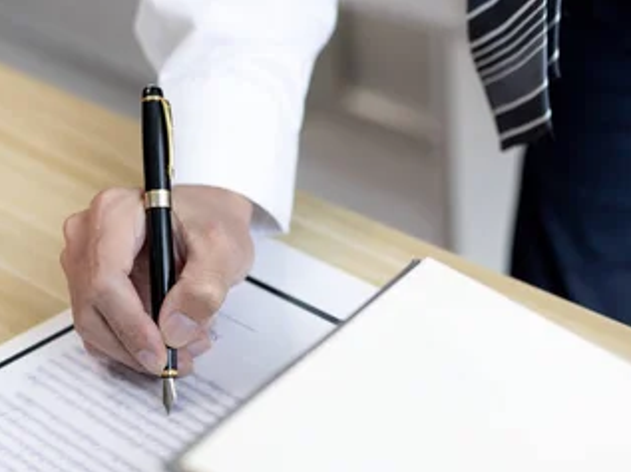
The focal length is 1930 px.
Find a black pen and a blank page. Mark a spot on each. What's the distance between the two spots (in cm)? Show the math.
Black pen: pixel (158, 220), depth ≈ 79.3 cm
Blank page: pixel (460, 461), depth ≈ 65.8 cm
Gap in the image plane ≈ 14.4 cm
Depth gap = 79.3 - 65.8 = 13.5 cm
Total distance = √(gap in the image plane² + depth gap²) = √(14.4² + 13.5²) = 19.7 cm
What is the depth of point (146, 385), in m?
0.804
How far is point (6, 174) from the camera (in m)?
0.951
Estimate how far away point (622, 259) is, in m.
1.027
